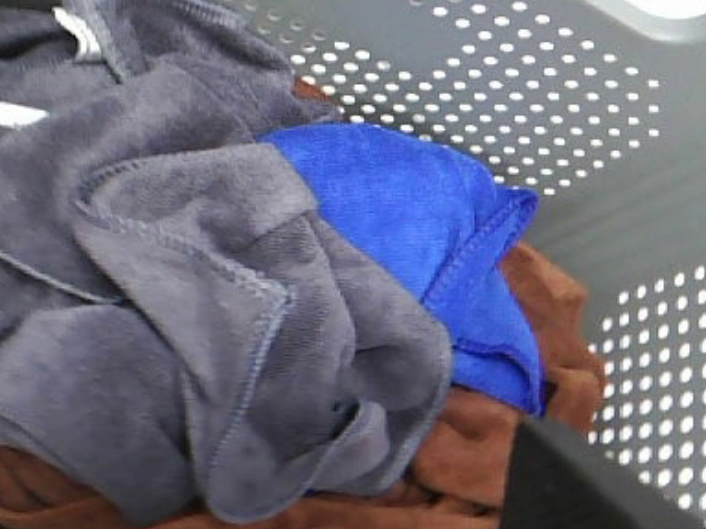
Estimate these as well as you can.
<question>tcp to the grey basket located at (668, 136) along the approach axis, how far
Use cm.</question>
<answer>25.3</answer>
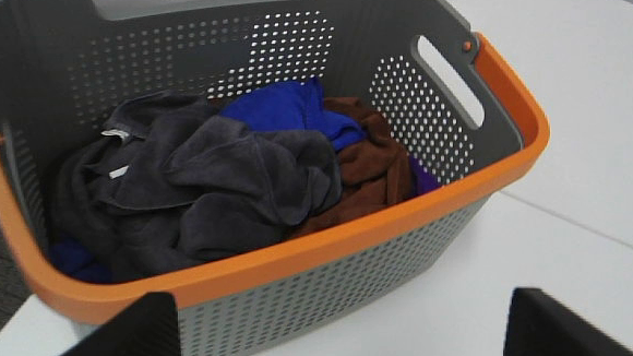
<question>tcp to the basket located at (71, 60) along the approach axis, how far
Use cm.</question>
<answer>34.7</answer>
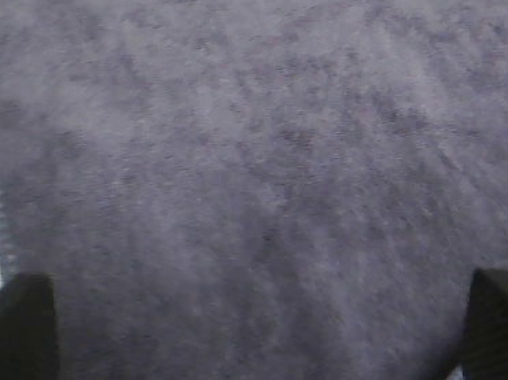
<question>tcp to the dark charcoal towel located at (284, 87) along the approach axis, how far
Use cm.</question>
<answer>15.0</answer>
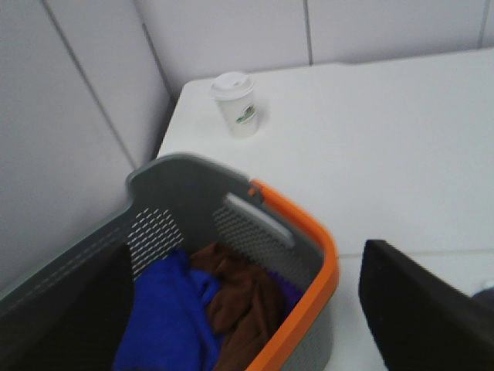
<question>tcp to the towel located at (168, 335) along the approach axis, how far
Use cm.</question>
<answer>21.8</answer>
